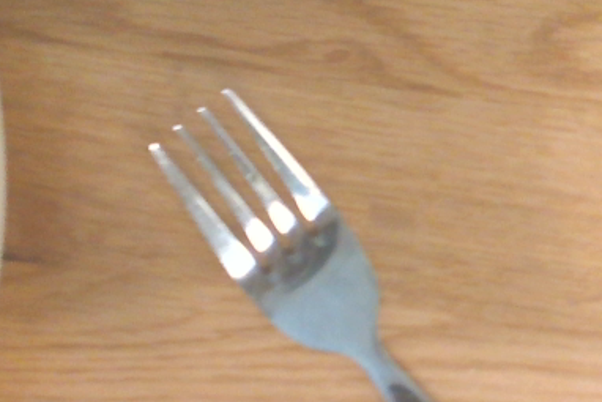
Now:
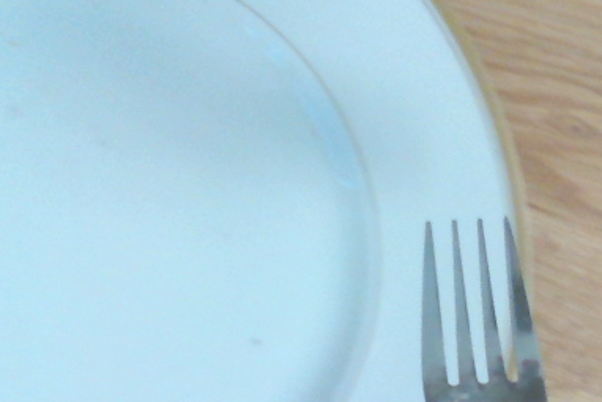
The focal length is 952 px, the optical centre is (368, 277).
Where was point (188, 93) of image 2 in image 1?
out of view
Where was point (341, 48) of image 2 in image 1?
out of view
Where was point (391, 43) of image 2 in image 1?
out of view
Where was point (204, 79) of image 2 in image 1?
out of view
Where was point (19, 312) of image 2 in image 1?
out of view
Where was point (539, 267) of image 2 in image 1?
[67, 122]
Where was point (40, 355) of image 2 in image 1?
out of view
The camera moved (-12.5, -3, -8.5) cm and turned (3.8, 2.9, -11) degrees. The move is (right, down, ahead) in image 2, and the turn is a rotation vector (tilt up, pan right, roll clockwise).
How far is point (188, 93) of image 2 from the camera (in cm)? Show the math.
Same point in image 1: out of view, so can't triangulate
Depth by eye: about 28.4 cm
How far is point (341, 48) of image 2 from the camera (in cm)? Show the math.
Same point in image 1: out of view, so can't triangulate
Depth by eye: about 28.6 cm
